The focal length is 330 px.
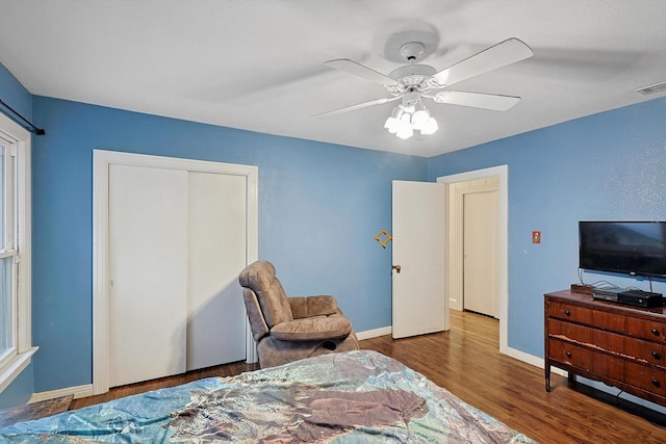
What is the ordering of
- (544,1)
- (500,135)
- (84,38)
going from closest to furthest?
(544,1) < (84,38) < (500,135)

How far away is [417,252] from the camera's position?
4.25 metres

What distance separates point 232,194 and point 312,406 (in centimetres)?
252

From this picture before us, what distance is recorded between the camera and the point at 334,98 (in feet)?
8.17

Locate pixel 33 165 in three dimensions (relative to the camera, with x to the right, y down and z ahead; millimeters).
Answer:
(-2261, -425, 2480)

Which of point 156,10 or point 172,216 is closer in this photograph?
point 156,10

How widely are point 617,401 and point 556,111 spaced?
240 cm

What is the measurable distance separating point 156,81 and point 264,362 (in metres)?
2.11

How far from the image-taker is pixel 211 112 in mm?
2871

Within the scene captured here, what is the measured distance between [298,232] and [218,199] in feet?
3.02

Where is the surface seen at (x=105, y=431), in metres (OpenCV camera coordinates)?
(-0.74, 0.68, 1.07)

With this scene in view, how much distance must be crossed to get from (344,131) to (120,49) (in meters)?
2.05

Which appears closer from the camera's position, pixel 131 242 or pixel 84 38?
pixel 84 38

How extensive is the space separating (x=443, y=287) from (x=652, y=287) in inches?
85.2

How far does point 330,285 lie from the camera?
152 inches

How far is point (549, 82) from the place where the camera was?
2.22m

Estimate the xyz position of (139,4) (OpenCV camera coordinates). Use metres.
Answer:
(-0.86, -0.96, 1.46)

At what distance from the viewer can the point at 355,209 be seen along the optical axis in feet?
13.3

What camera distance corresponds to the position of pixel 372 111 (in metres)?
2.80

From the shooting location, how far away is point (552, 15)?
59.2 inches

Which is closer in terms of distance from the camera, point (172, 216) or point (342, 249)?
point (172, 216)

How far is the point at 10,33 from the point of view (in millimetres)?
1678

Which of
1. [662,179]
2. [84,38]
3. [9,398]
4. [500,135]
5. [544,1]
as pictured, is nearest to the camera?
[544,1]
